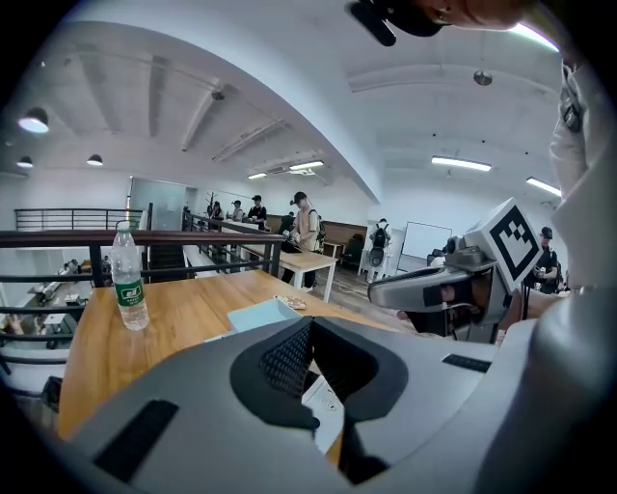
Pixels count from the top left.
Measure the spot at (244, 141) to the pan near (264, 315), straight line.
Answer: Estimated: 4.751 m.
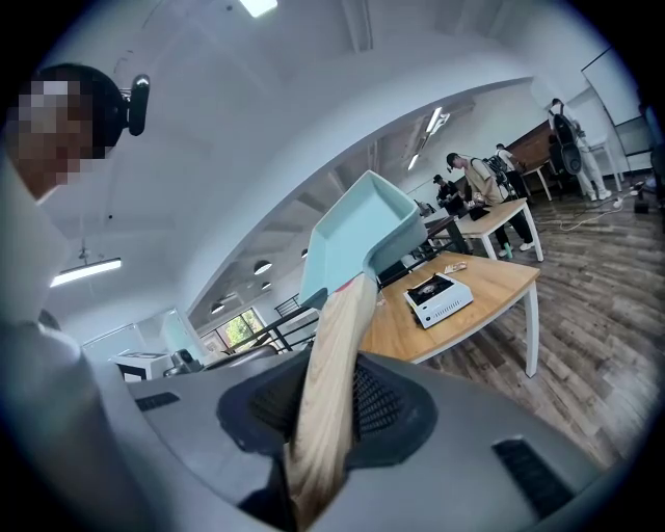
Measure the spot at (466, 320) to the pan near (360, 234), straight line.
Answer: Estimated: 0.619 m.
